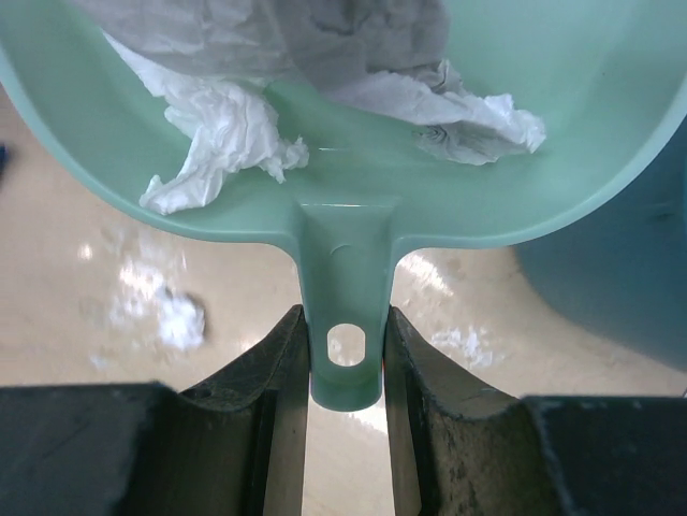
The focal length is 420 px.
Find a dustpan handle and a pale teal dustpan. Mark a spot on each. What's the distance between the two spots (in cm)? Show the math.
Dustpan handle: pixel (345, 262), depth ≈ 11.8 cm
Pale teal dustpan: pixel (597, 67), depth ≈ 10.1 cm
Gap in the image plane ≈ 7.7 cm
Depth gap = 11.8 − 10.1 = 1.7 cm
Distance = √(gap in the image plane² + depth gap²) = √(7.7² + 1.7²) = 7.9 cm
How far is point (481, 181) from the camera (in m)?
0.115
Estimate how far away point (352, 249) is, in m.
0.116
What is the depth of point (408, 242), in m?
0.108
